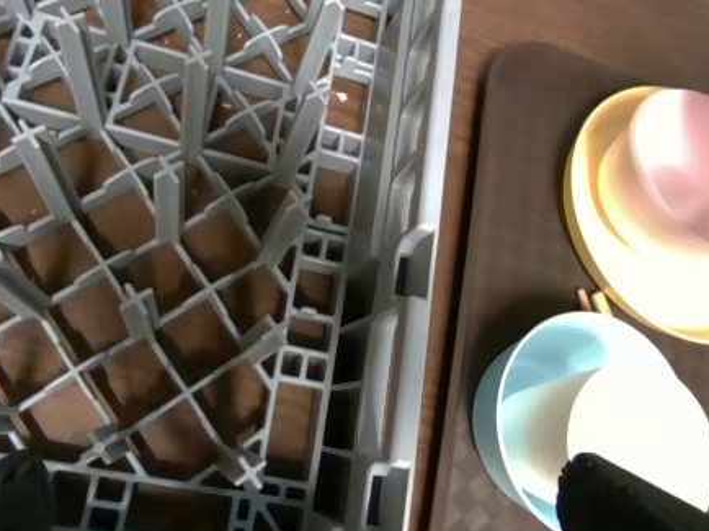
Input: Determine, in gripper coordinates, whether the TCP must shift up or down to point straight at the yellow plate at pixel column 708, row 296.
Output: down
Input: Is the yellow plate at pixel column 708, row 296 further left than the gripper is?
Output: no
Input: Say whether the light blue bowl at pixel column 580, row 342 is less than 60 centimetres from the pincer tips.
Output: yes
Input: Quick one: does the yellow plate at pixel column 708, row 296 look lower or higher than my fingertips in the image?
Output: higher
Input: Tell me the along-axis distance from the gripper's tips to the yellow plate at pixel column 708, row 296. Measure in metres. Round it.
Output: 0.25 metres
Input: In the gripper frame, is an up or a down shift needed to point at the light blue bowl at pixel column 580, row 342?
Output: down
